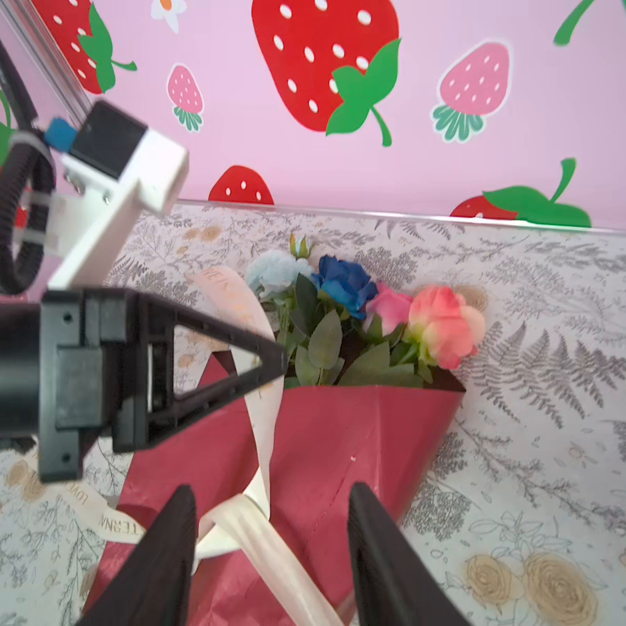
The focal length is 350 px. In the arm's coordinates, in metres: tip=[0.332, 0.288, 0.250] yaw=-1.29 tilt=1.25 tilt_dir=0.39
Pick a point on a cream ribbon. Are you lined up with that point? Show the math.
Cream ribbon: at (261, 433)
Going straight down, the gripper lands at: (361, 604)
Gap right in the image ≈ -0.027 m
Gap up in the image ≈ 0.057 m
Image right, in the arm's axes = (cos(yaw), sin(yaw)) = (cos(-1.29), sin(-1.29)) = (0.277, -0.961)
Image up, in the arm's axes = (-sin(yaw), cos(yaw)) = (0.961, 0.277)
Move = gap right × image right + gap up × image up = -0.027 × (0.277, -0.961) + 0.057 × (0.961, 0.277) = (0.047, 0.042) m
Target = tip + move = (0.332, 0.288) + (0.047, 0.042) = (0.379, 0.330) m
Length of the move = √(0.047² + 0.042²) = 0.063 m
Lined up (within 0.02 m)? 0.063 ≥ 0.02, so no
